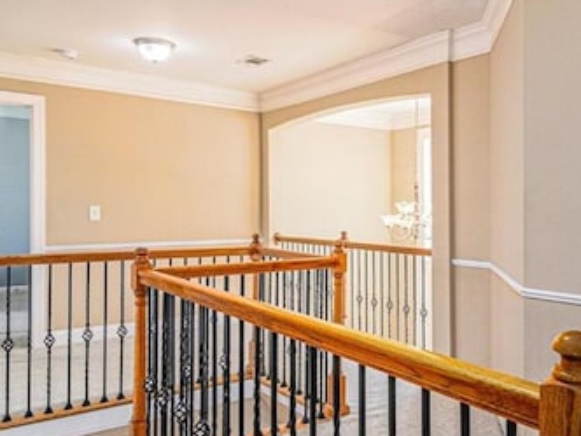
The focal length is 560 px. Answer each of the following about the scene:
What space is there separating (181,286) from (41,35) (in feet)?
8.91

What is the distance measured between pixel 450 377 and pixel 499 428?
222 cm

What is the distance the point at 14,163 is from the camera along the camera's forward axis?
6427 millimetres

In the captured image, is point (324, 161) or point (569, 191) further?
point (324, 161)

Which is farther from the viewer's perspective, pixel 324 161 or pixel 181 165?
pixel 324 161

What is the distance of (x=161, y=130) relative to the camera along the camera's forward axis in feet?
17.5

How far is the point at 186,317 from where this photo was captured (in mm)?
2210

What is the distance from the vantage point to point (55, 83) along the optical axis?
4857mm

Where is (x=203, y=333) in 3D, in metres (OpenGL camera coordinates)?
(-0.31, -0.42, -2.10)

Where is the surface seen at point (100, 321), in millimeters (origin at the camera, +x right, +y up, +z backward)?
(-1591, -889, -5051)

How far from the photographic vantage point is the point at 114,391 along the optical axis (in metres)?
3.84

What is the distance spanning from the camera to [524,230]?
236 centimetres

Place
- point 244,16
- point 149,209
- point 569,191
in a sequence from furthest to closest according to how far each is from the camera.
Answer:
point 149,209 > point 244,16 > point 569,191

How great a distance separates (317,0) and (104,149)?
102 inches

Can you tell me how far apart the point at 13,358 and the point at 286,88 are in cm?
314

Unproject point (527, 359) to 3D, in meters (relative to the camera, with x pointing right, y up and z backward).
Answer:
(1.02, -0.61, -2.29)

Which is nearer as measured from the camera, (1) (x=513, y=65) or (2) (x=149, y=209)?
(1) (x=513, y=65)

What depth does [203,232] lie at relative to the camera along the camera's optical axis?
5.52 m

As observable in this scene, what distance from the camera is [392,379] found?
3.69 ft

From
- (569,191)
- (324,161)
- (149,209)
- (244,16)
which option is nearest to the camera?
(569,191)

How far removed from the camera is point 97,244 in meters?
5.03

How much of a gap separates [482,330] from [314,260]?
1252 millimetres

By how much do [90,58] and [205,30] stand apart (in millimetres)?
1274
